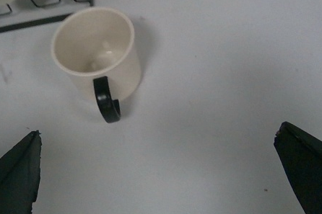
Question: Work out how far the cup seen at (97, 50) is from the camera's viewpoint.
Answer: About 40.5 cm

Question: To pick up the cup seen at (97, 50), how wide is it across?
Answer: About 11.7 cm

